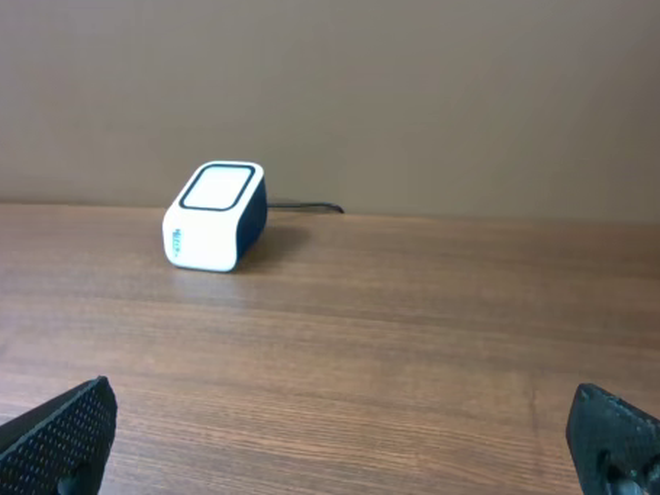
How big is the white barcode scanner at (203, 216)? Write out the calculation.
True size ~ 11.2 cm
Edge pixels: (164, 216), (266, 216)
Size in pixels = 266 - 164 = 102 px
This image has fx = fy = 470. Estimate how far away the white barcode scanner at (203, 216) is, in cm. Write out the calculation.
Depth = focal length * true size / size in pixels = 470 * 11.2 / 102 = 51.6 cm
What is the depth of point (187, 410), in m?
0.337
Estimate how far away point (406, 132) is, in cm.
58.0
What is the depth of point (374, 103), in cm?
57.0
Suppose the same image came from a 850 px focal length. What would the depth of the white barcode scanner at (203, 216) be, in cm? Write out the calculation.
Depth = focal length * true size / size in pixels = 850 * 11.2 / 102 = 93.3 cm
